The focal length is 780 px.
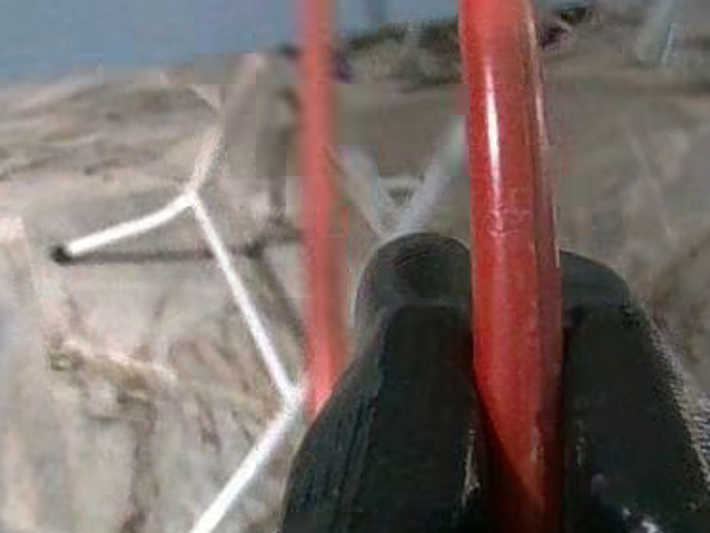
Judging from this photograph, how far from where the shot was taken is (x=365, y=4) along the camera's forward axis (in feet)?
1.145

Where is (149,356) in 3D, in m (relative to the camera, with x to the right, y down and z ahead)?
(-0.274, 0.121, 1.090)

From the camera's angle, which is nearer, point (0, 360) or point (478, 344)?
point (478, 344)

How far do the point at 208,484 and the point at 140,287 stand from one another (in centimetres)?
34.6

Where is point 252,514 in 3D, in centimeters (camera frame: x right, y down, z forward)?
(-11.7, 28.9, 93.3)

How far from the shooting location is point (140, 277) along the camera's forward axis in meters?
1.189

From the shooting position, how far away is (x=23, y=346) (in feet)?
3.578

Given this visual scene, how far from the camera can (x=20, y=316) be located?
1128 millimetres

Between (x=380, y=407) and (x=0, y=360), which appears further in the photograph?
(x=0, y=360)

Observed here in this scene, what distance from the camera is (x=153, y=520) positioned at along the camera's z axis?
925 millimetres

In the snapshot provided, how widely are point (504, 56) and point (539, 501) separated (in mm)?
38

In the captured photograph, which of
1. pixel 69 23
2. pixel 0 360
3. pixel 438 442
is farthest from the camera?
pixel 0 360

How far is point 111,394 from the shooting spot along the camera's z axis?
1042mm

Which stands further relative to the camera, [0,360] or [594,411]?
[0,360]

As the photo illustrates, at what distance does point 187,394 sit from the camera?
1.047 meters

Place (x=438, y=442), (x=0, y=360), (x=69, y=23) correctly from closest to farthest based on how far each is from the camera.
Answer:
(x=438, y=442) < (x=69, y=23) < (x=0, y=360)

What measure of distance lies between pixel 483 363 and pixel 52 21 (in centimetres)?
28.6

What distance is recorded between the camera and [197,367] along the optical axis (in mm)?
1077

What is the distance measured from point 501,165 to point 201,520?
861 millimetres

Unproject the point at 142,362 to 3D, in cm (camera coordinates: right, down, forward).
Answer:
(-28.2, 12.7, 108.1)

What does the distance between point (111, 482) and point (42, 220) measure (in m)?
0.492

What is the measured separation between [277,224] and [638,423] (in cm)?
124.2

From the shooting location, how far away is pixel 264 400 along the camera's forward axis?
1.046 m
